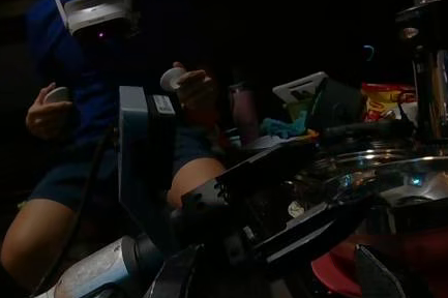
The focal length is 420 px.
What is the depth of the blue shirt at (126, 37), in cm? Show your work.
True size ≈ 41.8 cm
Edges: (45, 80), (184, 8)
Size in the image = √((184 − 45)² + (80 − 8)²) = 157 px
Distance = focal length × true size / size in the image = 420 × 41.8 / 157 = 111.8 cm
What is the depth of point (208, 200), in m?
0.257
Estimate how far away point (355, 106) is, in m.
1.014
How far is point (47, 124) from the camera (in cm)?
96.3
